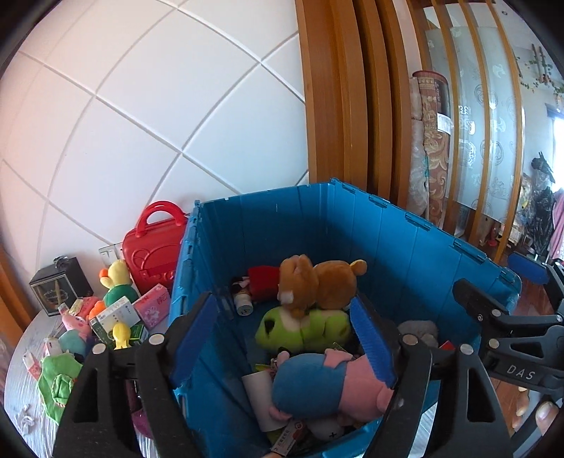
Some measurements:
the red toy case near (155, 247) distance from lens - 53 centimeters
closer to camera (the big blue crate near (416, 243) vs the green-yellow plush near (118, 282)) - the big blue crate
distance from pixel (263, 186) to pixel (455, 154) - 107 centimeters
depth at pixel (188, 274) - 24 centimeters
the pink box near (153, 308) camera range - 50 centimeters
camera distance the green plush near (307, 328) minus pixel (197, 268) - 8 centimeters
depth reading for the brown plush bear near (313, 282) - 38 centimeters
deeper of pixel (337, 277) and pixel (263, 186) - pixel (263, 186)
